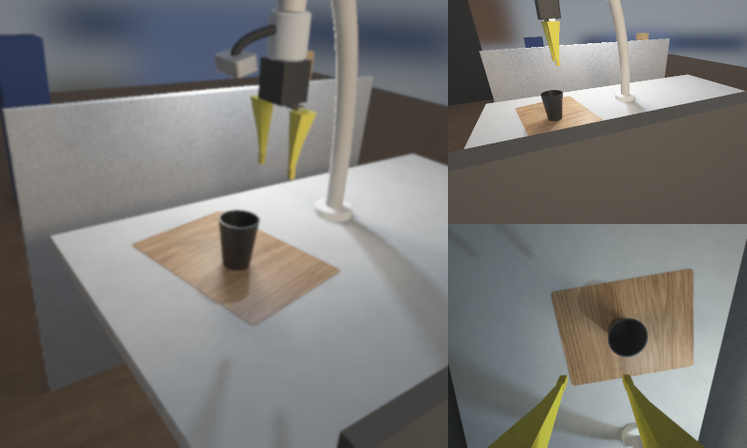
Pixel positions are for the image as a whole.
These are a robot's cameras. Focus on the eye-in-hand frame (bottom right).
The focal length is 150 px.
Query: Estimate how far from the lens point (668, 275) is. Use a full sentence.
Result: The range from the camera to point (668, 275) is 0.358m.
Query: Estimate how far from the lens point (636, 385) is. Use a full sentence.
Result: The range from the camera to point (636, 385) is 0.430m.
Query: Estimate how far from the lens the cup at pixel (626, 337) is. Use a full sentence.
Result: The range from the camera to the cup at pixel (626, 337) is 0.373m.
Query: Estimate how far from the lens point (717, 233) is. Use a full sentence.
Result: The range from the camera to point (717, 233) is 0.342m.
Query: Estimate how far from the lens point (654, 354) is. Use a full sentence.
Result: The range from the camera to point (654, 354) is 0.407m.
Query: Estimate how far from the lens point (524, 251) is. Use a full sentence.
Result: The range from the camera to point (524, 251) is 0.336m.
